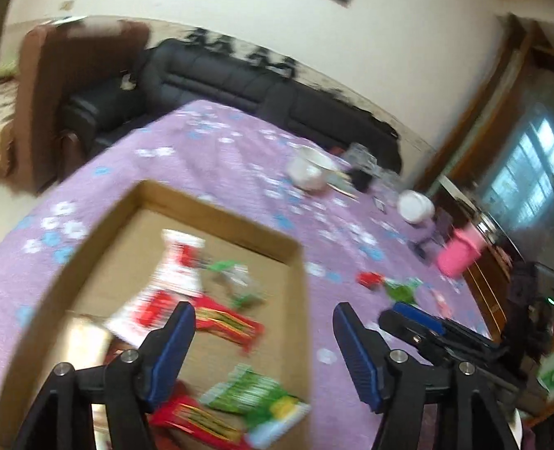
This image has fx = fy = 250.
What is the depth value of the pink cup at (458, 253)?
20.0 in
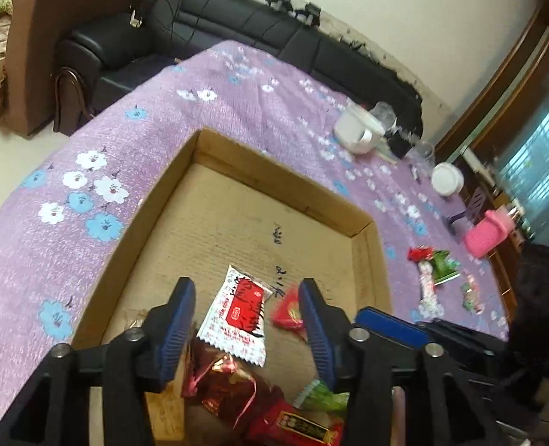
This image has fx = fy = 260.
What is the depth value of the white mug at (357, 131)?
16.0 in
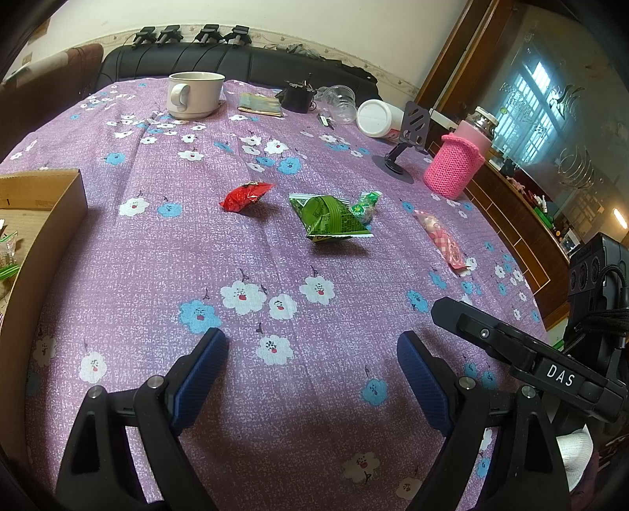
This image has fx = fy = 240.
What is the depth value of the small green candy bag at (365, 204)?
8.8 in
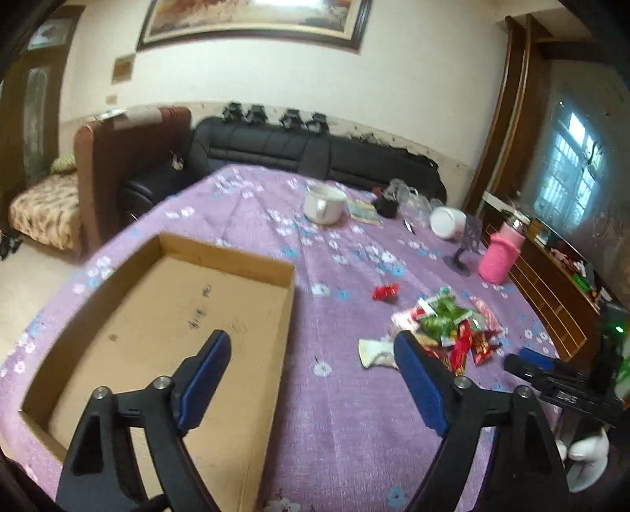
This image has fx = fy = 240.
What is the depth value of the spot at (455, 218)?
22.0 in
